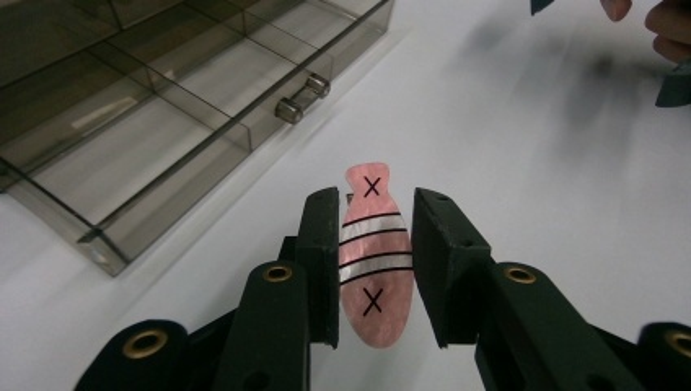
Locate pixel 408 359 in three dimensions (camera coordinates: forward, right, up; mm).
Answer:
(134, 24, -62)

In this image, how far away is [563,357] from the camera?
0.049 metres

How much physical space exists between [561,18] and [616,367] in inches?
13.24

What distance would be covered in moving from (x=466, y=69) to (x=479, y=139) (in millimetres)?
65

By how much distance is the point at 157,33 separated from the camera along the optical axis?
20.6 cm

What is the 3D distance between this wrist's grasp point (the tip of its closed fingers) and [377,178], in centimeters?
1.9

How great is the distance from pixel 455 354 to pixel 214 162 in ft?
0.410

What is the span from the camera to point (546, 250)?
16.8 cm

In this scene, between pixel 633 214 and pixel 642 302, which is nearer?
pixel 642 302

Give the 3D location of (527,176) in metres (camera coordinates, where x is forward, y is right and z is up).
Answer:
(0.193, 0.099, 0.010)

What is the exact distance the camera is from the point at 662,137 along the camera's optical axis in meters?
0.226

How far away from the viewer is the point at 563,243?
171 millimetres

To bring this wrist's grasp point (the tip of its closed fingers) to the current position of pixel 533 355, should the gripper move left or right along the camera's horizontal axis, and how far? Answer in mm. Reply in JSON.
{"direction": "right", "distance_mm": 18}

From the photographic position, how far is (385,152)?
0.189 m

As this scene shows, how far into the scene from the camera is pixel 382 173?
0.100 m

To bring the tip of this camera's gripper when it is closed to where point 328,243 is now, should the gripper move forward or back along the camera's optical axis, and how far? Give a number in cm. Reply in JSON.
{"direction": "back", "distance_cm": 4.0}

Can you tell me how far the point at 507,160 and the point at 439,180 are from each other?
0.046 m

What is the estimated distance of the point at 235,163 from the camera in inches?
6.66

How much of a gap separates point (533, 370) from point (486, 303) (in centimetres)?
2.0

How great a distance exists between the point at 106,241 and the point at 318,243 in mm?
88

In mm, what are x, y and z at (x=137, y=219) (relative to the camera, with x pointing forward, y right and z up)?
(127, -75, -8)

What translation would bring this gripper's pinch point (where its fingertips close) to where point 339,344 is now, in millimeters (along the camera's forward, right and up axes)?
(20, -12, -49)

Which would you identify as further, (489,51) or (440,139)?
(489,51)

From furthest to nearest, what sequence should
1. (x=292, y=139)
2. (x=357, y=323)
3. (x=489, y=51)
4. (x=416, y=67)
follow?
(x=489, y=51) → (x=416, y=67) → (x=292, y=139) → (x=357, y=323)

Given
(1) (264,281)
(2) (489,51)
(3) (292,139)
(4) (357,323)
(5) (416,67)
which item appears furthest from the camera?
(2) (489,51)

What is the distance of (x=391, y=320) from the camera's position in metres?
0.090

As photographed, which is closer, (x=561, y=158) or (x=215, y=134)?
(x=215, y=134)
